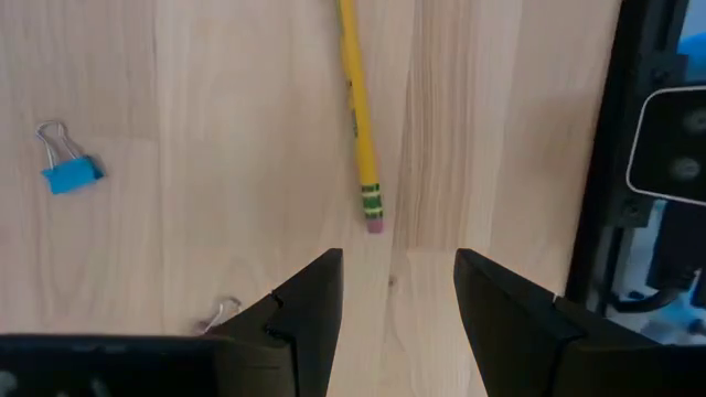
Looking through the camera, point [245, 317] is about 6.4 centimetres away.
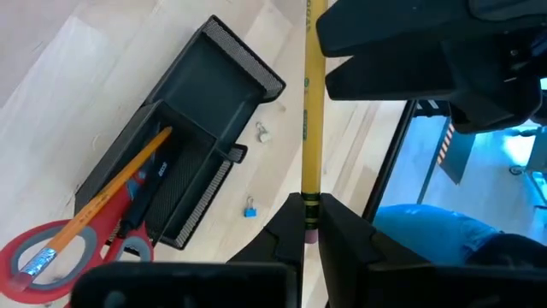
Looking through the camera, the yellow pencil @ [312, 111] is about 10.2 centimetres away.
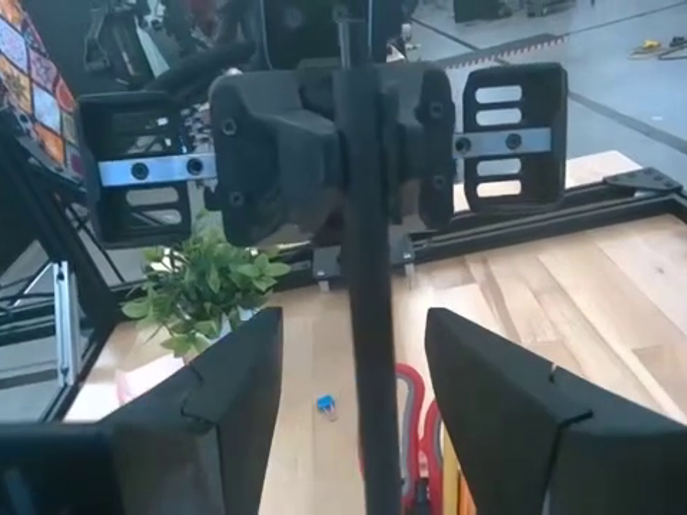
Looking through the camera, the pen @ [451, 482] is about 22.9 centimetres away.
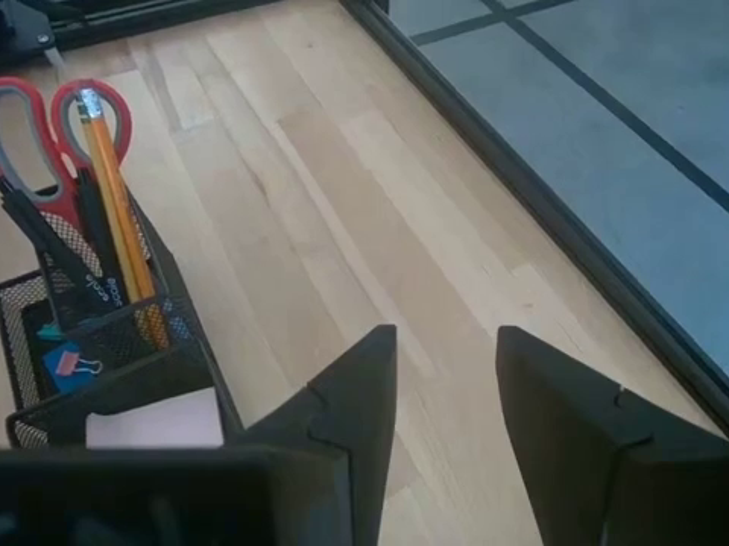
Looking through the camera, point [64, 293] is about 29.4 centimetres away.
